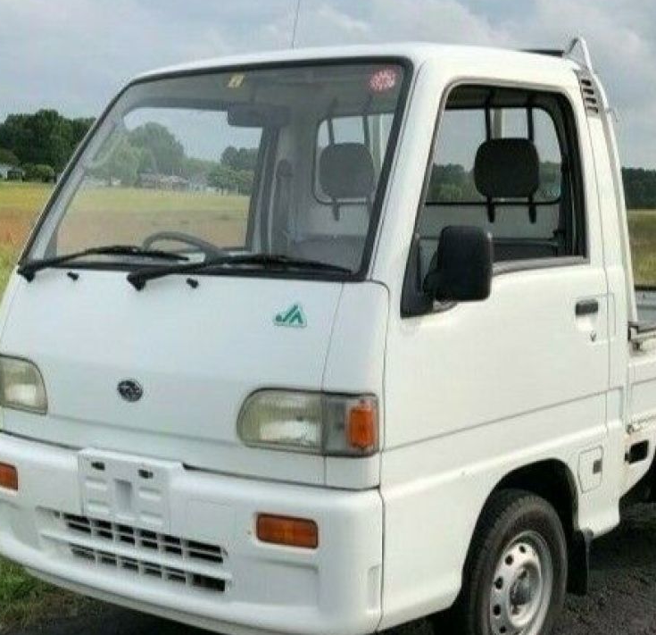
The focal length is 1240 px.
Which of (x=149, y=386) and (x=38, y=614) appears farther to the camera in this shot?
(x=38, y=614)

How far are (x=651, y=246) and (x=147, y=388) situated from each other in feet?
126

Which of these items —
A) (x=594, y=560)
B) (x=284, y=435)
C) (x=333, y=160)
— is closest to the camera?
(x=284, y=435)

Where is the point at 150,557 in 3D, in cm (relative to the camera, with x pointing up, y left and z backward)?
(-77, 57, -396)

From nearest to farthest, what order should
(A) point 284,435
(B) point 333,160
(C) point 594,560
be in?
(A) point 284,435 → (B) point 333,160 → (C) point 594,560

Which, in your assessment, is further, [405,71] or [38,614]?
[38,614]

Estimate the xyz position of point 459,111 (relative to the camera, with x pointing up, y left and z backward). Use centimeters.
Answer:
(72, -46, -435)

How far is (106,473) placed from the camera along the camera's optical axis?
13.2ft

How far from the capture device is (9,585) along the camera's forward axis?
17.4 ft

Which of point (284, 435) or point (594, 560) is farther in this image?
point (594, 560)

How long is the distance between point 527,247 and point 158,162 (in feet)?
4.76

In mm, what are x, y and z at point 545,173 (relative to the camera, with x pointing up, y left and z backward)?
(548, -830, -4723)

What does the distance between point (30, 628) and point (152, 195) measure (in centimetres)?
181

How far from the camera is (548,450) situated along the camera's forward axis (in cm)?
437

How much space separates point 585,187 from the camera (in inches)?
185

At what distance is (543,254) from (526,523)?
42.0 inches

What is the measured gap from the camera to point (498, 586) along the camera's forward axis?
4.29 metres

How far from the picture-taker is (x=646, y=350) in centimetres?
504

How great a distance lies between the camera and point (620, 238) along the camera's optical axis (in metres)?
4.85

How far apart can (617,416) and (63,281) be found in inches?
85.1

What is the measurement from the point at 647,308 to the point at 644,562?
1876mm

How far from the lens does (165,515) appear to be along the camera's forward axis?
3.88 metres

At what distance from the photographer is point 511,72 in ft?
14.5
